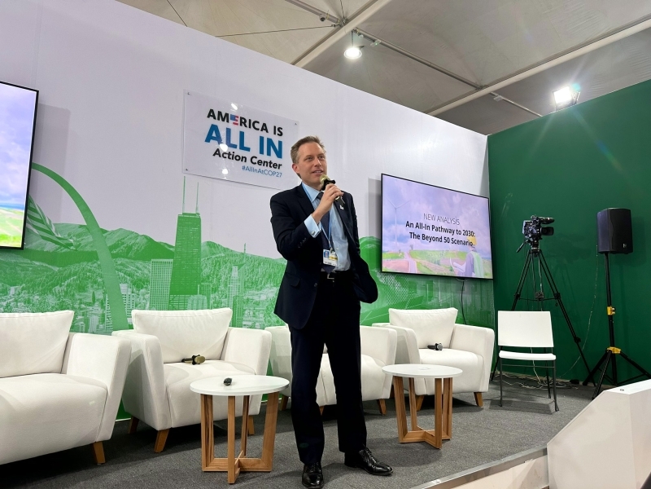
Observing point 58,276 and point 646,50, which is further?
point 646,50

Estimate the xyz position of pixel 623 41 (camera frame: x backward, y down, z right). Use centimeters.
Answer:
(-568, -245, 360)

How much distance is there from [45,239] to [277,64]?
98.0 inches

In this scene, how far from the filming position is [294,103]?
4.41 metres

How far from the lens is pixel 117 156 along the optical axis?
3396 millimetres

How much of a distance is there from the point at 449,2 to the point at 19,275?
4950 mm

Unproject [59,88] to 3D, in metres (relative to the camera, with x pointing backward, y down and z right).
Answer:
(-3.22, -1.07, -1.82)

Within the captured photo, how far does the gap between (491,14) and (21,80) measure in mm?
4765

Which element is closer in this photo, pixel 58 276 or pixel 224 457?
pixel 224 457

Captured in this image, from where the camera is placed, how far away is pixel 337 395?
2.21 m

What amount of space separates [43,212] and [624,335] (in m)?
5.23

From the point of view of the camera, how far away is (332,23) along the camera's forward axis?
18.7 feet

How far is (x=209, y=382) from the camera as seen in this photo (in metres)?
2.33

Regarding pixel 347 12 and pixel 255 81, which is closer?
pixel 255 81

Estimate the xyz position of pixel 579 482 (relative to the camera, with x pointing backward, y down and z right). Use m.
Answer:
(-2.10, 1.06, 1.14)

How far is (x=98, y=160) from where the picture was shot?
3312 millimetres

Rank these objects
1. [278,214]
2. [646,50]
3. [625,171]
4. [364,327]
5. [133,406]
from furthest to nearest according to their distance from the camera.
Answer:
[646,50] → [625,171] → [364,327] → [133,406] → [278,214]

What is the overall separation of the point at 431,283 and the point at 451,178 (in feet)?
4.47

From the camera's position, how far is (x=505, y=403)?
4.01 metres

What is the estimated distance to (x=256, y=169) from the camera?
4.08m

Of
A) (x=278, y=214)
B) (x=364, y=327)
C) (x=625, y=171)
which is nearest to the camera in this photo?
(x=278, y=214)

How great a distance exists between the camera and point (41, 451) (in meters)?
2.16

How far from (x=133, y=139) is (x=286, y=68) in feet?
5.45
